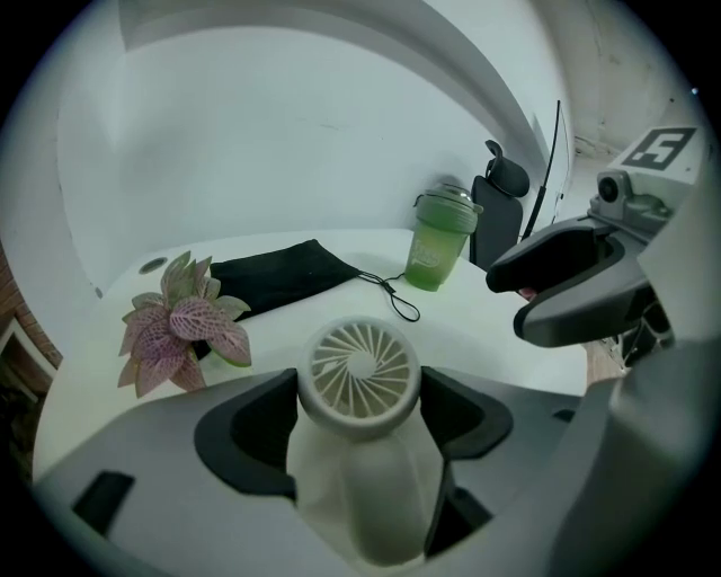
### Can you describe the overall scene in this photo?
A gripper with black-padded jaws holds a small white fan over a white table. On the table are a pink and green leafy plant, a black drawstring pouch and a green shaker bottle. Behind them are a white wall and a dark chair, and another gripper is visible on the right.

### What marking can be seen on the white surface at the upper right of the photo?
There is a black and white square marker, like a printed tag.

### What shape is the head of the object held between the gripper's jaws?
It is round.

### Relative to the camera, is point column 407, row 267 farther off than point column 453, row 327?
Yes.

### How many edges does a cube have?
Twelve edges

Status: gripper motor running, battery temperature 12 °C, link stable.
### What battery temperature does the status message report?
The battery temperature is reported as 12 °C.

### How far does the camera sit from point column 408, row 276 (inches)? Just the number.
10.7

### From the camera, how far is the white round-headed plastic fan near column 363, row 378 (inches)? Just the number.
3.0

